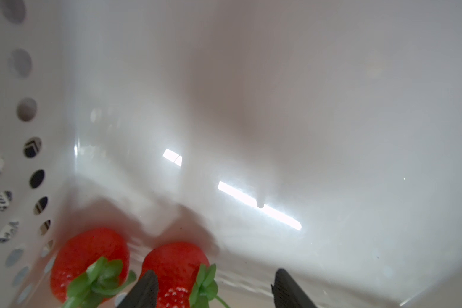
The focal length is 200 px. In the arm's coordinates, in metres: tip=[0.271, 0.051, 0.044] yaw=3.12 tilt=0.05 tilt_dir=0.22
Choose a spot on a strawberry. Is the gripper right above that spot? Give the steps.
Strawberry: pixel (178, 261)
Spot straight below the gripper: (220, 231)
Offset right in the image ≈ -0.022 m
Offset up in the image ≈ -0.006 m
Image right, in the arm's axes = (cos(yaw), sin(yaw)) = (cos(3.12), sin(3.12)) = (-1.000, 0.022)
Image up, in the arm's axes = (-sin(yaw), cos(yaw)) = (-0.022, -1.000)
Move = offset right * image right + offset up * image up = -0.022 * (-1.000, 0.022) + (-0.006) * (-0.022, -1.000) = (0.022, 0.006) m
Target = tip + move = (0.271, 0.051) + (0.022, 0.006) = (0.293, 0.057) m
Length of the move = sqrt(0.022^2 + 0.006^2) = 0.023 m
Lined up (within 0.02 m)? 0.023 >= 0.02, so no
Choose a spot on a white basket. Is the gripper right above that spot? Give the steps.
White basket: pixel (332, 102)
Spot straight below the gripper: (220, 231)
Offset right in the image ≈ 0.047 m
Offset up in the image ≈ 0.073 m
Image right, in the arm's axes = (cos(yaw), sin(yaw)) = (cos(3.12), sin(3.12)) = (-1.000, 0.022)
Image up, in the arm's axes = (-sin(yaw), cos(yaw)) = (-0.022, -1.000)
Move = offset right * image right + offset up * image up = 0.047 * (-1.000, 0.022) + 0.073 * (-0.022, -1.000) = (-0.049, -0.072) m
Target = tip + move = (0.271, 0.051) + (-0.049, -0.072) = (0.222, -0.021) m
Length of the move = sqrt((-0.049)^2 + (-0.072)^2) = 0.087 m
Lined up (within 0.02 m)? 0.087 >= 0.02, so no
